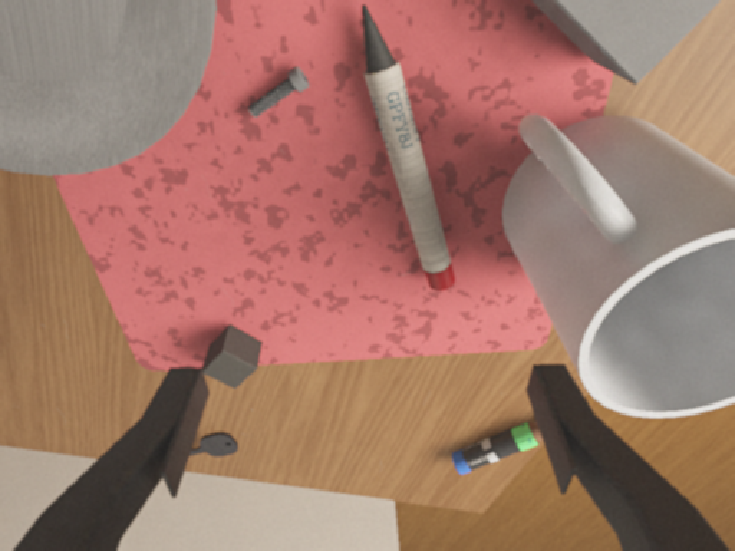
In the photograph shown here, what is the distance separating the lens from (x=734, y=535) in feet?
6.975

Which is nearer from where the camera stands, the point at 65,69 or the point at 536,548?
the point at 65,69

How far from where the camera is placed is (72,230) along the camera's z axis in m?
0.238

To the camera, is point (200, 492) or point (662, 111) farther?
point (200, 492)

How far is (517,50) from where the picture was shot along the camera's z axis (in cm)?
19.7

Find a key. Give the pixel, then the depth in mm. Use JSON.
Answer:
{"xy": [217, 445], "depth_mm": 339}

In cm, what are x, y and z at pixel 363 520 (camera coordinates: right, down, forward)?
(-0.5, 30.8, 60.8)

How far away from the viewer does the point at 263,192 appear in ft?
0.754

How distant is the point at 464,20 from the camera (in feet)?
0.624

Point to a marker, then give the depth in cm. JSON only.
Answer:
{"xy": [405, 154], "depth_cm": 20.6}

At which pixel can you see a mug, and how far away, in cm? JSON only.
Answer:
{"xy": [587, 270], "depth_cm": 16.2}

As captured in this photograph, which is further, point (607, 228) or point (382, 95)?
point (382, 95)

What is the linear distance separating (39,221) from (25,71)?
0.074 metres

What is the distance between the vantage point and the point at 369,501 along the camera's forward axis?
2.069ft

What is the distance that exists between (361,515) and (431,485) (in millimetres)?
271

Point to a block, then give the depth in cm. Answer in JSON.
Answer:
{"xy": [233, 356], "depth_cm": 26.1}

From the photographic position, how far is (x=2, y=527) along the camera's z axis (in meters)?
0.482

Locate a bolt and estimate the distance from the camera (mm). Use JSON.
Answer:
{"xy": [280, 92], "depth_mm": 196}

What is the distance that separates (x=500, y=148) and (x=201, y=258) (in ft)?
0.517

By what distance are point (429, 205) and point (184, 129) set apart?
0.373 feet

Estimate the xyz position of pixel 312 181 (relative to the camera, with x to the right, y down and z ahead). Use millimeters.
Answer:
(-26, -44, 227)

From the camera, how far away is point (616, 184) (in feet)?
0.567
